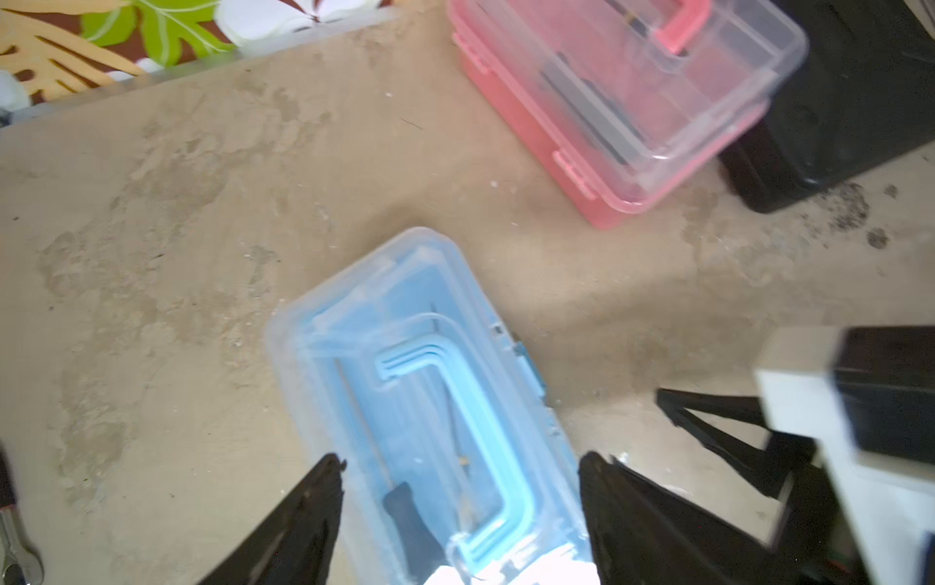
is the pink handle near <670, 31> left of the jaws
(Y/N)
N
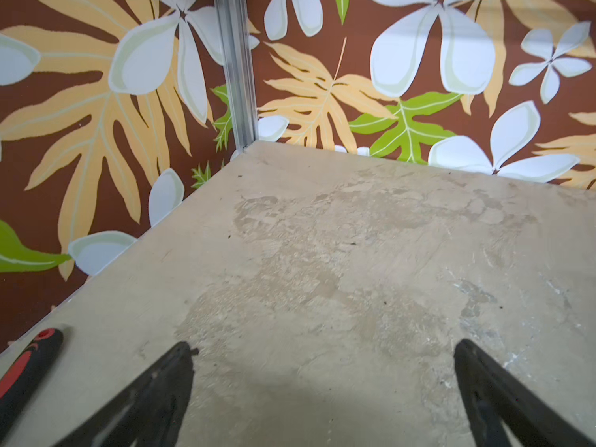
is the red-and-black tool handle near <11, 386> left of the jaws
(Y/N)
Y
